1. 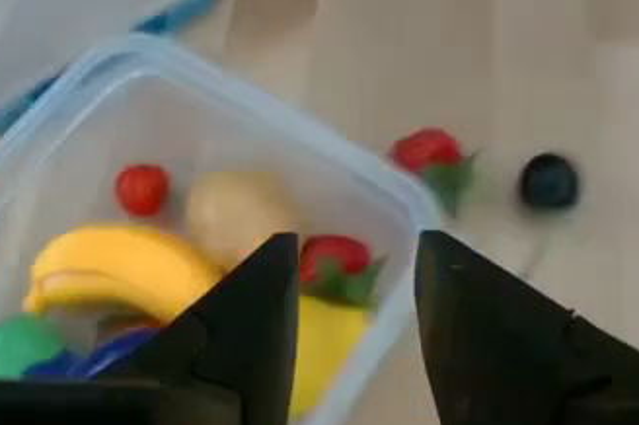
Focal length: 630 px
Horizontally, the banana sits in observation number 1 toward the left.
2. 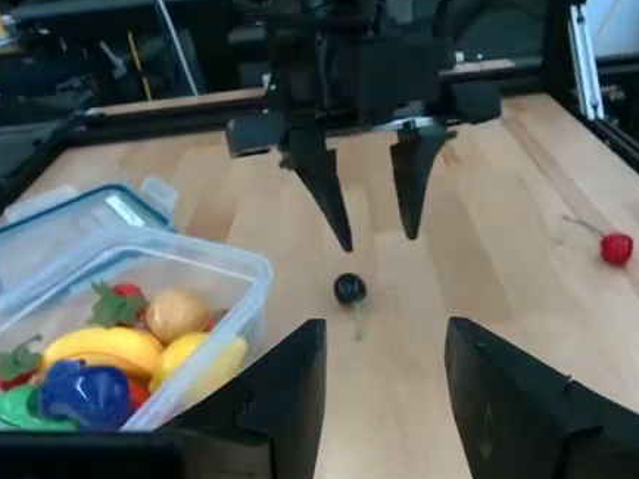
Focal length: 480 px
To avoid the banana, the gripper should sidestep right.
